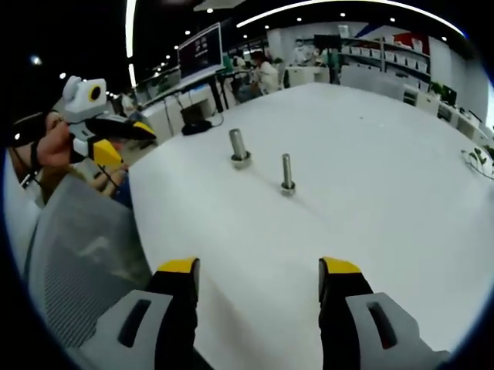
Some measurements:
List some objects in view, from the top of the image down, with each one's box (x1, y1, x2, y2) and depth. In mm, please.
1. black computer mouse: [182, 119, 212, 136], 474 mm
2. silver metal bolt: [229, 129, 247, 160], 274 mm
3. silver metal bolt: [281, 153, 296, 195], 212 mm

